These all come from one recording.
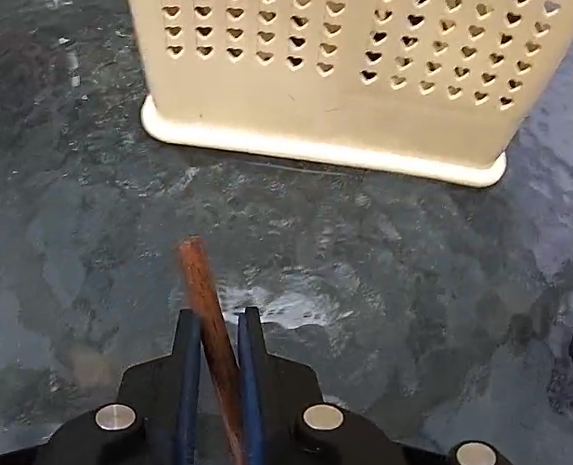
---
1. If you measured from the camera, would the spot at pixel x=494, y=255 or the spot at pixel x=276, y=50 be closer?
The spot at pixel x=276, y=50.
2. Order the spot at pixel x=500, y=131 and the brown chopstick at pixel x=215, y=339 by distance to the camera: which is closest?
The brown chopstick at pixel x=215, y=339.
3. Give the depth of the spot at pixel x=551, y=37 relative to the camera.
About 11.5 cm.
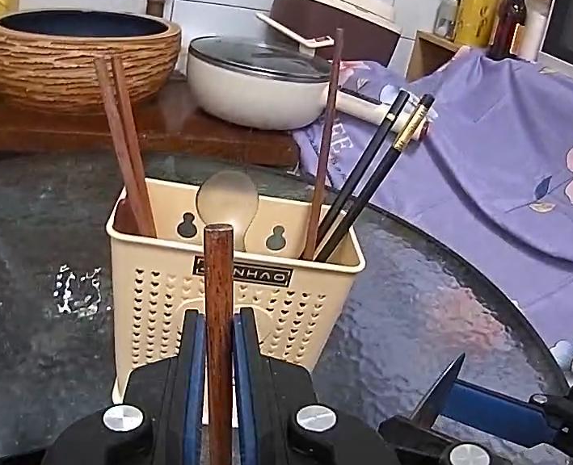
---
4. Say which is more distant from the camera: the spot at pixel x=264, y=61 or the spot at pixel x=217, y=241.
The spot at pixel x=264, y=61.
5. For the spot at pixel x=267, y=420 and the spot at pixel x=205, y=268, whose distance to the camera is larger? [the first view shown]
The spot at pixel x=205, y=268.
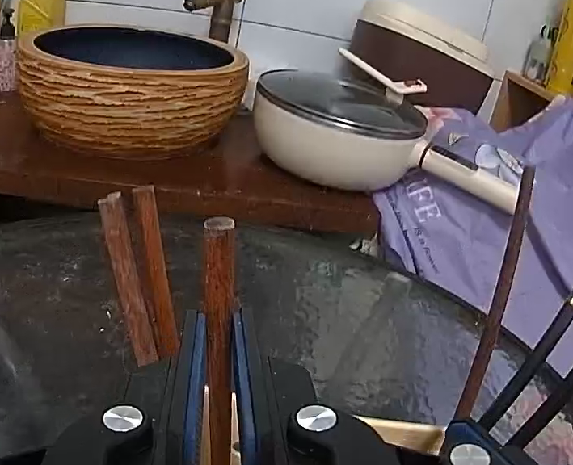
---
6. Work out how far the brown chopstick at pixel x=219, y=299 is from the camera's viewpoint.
About 12.0 cm.
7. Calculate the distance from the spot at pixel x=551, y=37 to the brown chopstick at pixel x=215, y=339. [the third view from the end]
About 12.0 cm.
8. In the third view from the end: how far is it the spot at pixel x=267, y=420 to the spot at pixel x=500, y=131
About 11.8 cm.
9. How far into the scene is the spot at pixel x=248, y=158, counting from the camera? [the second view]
About 84.3 cm.
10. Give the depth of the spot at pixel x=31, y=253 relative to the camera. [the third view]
About 46.7 cm.
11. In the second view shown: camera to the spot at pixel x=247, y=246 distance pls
About 33.3 cm.
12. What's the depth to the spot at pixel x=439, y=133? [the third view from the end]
About 15.3 cm.
